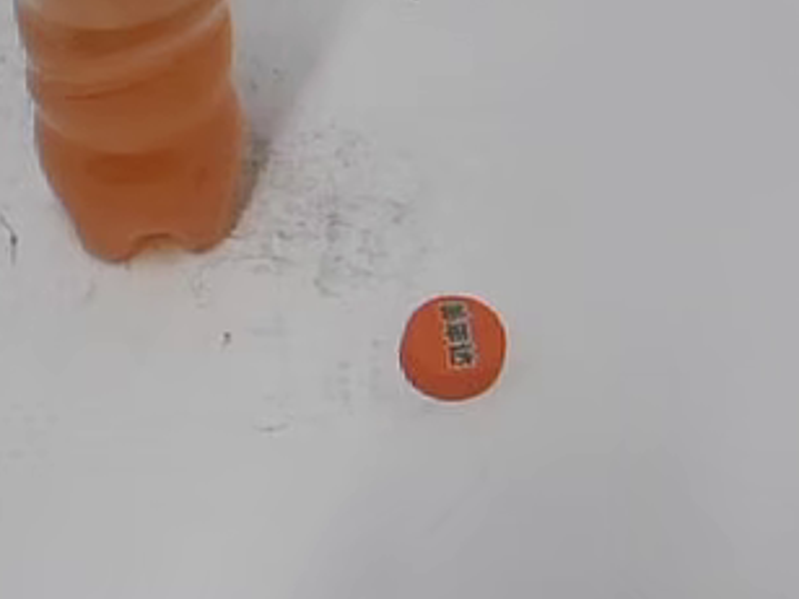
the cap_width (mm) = 29
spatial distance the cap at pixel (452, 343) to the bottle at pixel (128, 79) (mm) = 111
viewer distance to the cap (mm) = 350
